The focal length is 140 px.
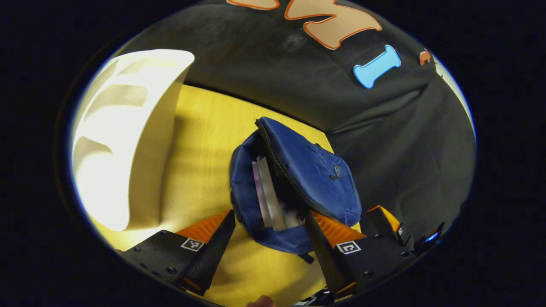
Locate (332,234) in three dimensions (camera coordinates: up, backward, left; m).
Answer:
(-0.073, -0.088, -0.049)

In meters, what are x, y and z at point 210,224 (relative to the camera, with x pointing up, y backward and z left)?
(-0.072, -0.101, 0.058)

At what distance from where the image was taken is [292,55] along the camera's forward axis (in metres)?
0.266

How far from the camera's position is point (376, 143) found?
400 mm

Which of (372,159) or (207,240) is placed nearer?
(207,240)

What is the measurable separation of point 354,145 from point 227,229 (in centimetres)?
49.4

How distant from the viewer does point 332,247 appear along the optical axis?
70 mm

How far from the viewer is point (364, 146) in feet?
1.404

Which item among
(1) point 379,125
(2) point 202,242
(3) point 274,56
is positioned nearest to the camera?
(2) point 202,242

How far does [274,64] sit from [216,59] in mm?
161

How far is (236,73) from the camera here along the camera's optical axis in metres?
0.310

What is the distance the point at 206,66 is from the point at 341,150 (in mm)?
554

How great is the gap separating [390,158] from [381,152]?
6.9cm

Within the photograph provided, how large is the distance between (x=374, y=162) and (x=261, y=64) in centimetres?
58.2

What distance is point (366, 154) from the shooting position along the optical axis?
45.0 cm

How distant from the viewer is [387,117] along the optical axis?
1.033ft

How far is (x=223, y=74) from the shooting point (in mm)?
307

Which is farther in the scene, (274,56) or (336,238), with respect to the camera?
(274,56)

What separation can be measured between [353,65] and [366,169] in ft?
1.573

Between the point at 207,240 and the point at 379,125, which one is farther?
the point at 379,125

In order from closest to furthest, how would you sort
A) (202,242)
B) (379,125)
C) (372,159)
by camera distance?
1. (202,242)
2. (379,125)
3. (372,159)

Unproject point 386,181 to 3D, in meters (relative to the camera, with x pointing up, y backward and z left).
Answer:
(-0.144, -0.506, -0.572)

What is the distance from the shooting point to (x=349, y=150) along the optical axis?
46.6cm
